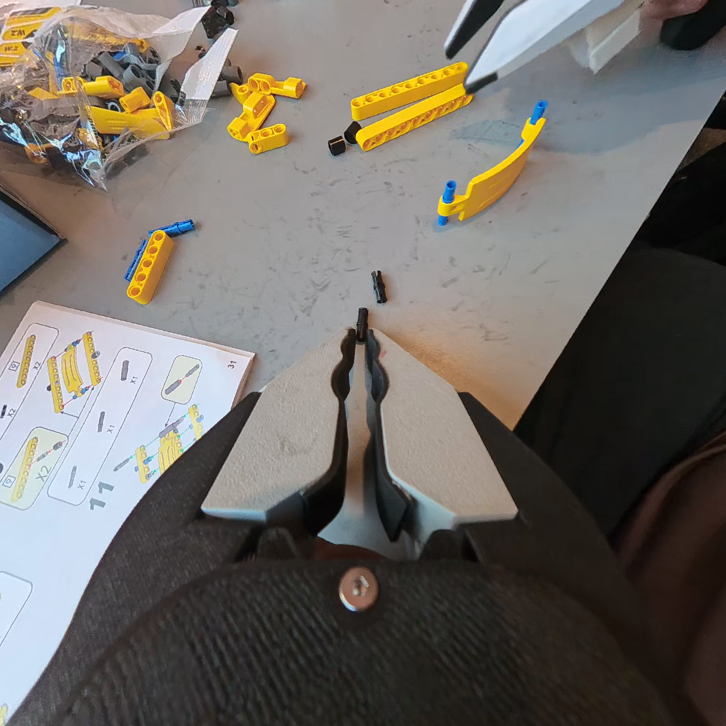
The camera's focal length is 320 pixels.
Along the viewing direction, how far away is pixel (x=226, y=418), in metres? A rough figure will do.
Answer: 0.09 metres
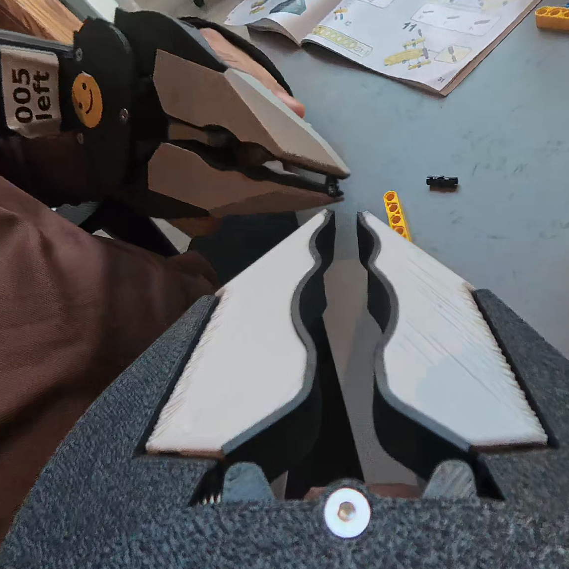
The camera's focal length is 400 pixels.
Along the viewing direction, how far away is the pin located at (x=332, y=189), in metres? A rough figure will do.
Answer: 0.15 metres
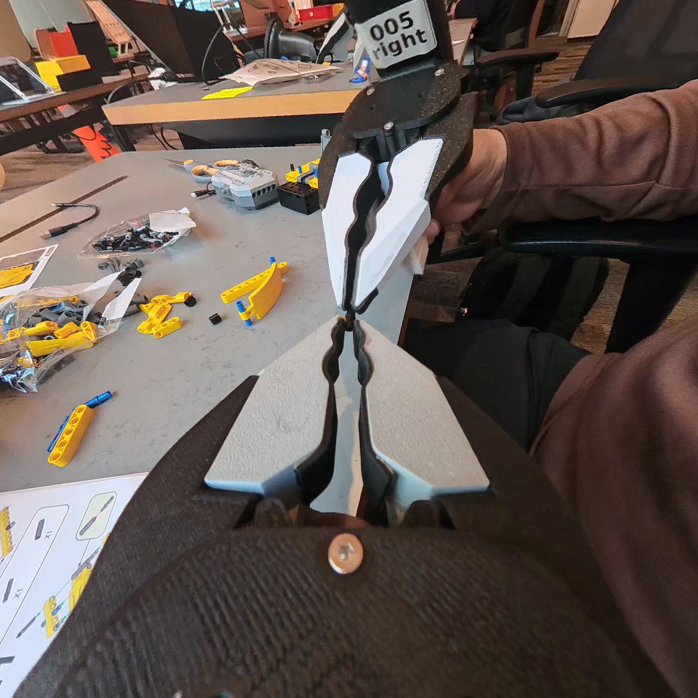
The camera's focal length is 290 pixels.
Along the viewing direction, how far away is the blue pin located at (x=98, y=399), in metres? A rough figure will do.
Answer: 0.21 metres
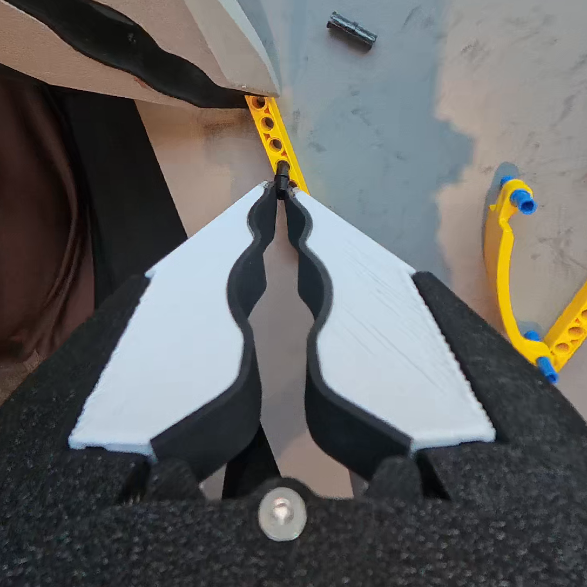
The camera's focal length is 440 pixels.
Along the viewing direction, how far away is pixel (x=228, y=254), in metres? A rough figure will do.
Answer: 0.10 metres
